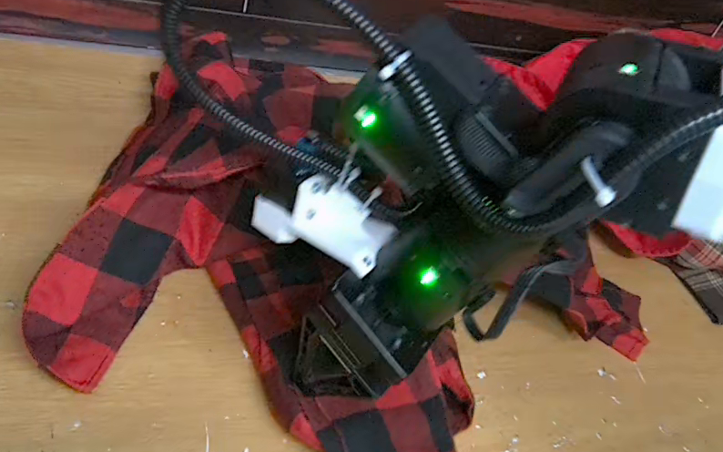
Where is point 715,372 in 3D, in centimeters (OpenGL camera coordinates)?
(32.5, -12.7, -58.7)

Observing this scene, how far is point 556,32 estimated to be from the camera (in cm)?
79.6

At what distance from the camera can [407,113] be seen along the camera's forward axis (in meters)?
0.290

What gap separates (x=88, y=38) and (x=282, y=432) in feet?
1.462

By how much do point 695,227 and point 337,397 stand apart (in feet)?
0.801

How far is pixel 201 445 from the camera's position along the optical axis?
0.385 metres

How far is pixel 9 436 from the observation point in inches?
13.82

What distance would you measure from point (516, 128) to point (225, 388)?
0.835 feet

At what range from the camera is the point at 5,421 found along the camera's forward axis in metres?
0.356

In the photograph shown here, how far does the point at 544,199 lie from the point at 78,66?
19.61 inches

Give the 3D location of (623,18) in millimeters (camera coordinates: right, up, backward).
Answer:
(335, 250, -813)

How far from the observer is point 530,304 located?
568 millimetres

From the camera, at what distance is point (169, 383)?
0.405 m

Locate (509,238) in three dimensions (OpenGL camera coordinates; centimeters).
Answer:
(6.8, -0.5, -29.0)

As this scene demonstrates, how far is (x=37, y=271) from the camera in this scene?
42.9cm

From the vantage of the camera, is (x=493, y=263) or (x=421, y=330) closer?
(x=493, y=263)

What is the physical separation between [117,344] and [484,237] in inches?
9.93

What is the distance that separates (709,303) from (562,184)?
0.485 metres

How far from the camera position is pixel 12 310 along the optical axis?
402 millimetres
